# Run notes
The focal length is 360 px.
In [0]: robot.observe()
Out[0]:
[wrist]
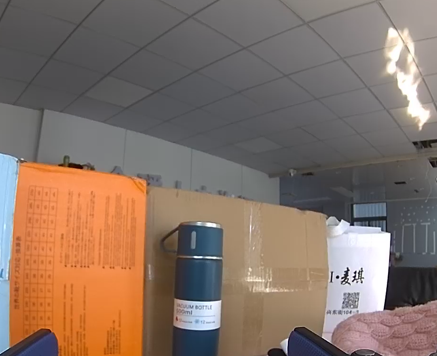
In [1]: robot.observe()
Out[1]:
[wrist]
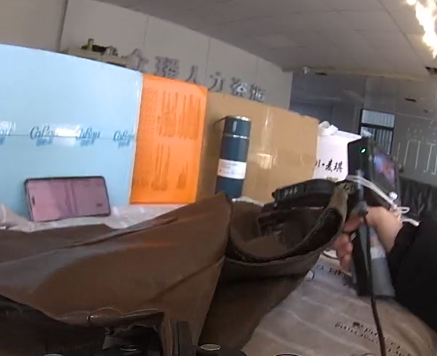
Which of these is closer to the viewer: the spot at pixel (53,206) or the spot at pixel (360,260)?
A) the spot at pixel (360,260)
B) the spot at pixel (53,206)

A

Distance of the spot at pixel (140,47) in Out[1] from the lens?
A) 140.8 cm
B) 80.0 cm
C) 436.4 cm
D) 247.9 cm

C

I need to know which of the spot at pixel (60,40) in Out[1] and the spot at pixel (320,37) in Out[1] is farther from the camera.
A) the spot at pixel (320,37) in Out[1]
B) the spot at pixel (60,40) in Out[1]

A

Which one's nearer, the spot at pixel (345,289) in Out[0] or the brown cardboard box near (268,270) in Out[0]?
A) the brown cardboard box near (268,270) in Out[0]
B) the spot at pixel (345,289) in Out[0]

A

